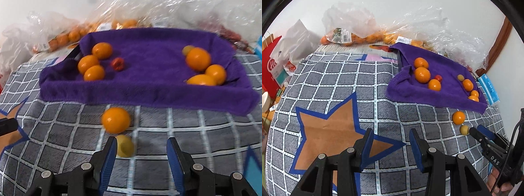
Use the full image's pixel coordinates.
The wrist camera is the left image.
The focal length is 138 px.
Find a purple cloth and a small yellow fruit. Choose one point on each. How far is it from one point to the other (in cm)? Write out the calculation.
Purple cloth: pixel (149, 87), depth ≈ 16.6 cm
Small yellow fruit: pixel (125, 146), depth ≈ 13.9 cm
Offset in the image plane ≈ 7.0 cm
Depth offset = 16.6 − 13.9 = 2.7 cm
Straight-line distance = √(offset in the image plane² + depth offset²) = √(7.0² + 2.7²) = 7.5 cm
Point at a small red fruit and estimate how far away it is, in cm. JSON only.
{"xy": [118, 64], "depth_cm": 22.7}
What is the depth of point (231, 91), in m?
0.150
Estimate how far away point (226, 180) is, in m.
0.060
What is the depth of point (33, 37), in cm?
25.6
